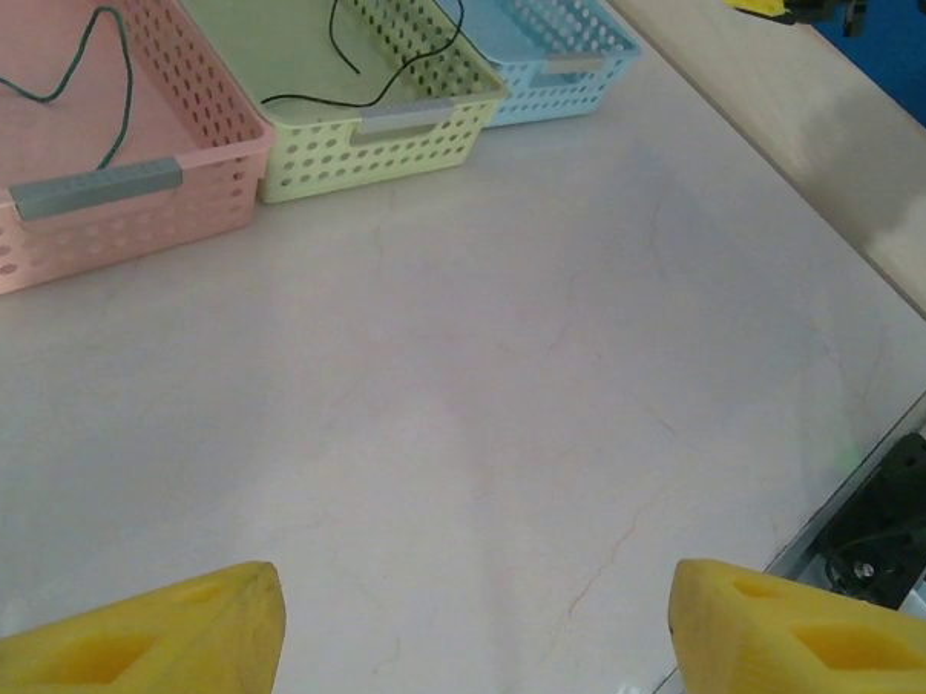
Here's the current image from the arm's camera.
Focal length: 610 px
Q: Report fingertip-to-pink basket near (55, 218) range. Round it.
A: approx 13 inches
